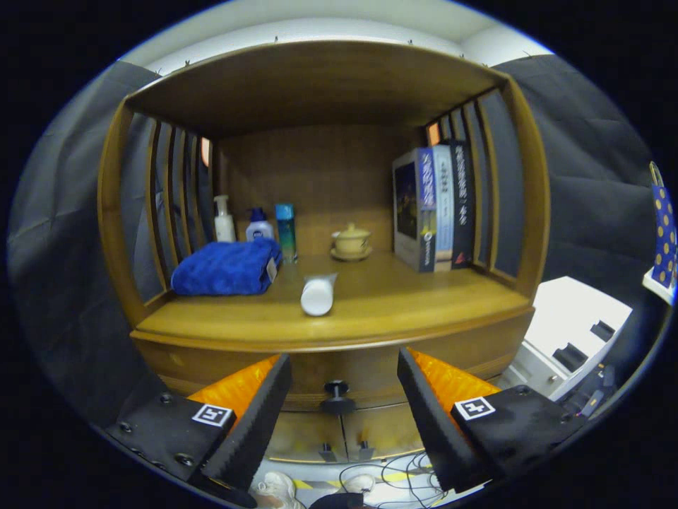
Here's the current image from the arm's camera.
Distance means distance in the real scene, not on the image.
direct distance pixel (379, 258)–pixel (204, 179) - 18.0 inches
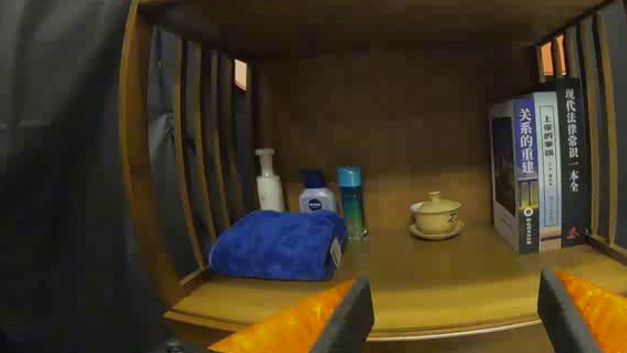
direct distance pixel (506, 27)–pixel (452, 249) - 15.9 inches
